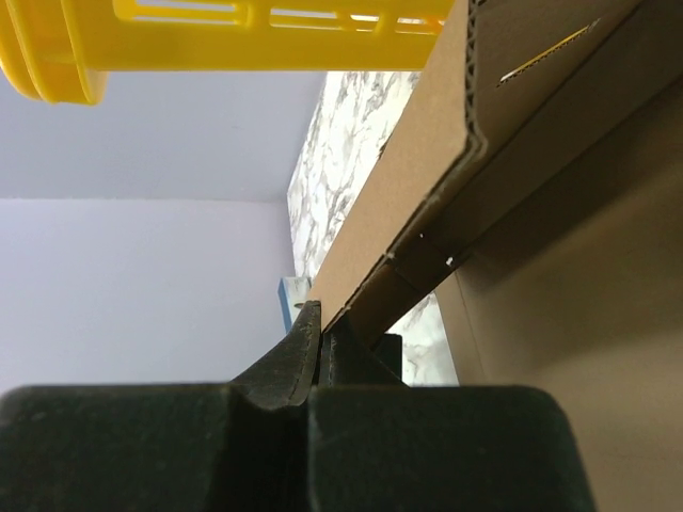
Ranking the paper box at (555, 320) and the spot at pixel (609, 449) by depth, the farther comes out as the paper box at (555, 320).
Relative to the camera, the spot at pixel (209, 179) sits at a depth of 82.3 centimeters.
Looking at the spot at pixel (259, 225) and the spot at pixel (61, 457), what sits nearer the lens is the spot at pixel (61, 457).
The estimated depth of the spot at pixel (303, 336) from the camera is 11.0 centimeters.
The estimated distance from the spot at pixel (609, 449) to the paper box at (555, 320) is 6.5 centimeters.
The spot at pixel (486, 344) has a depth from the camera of 28.2 centimeters.
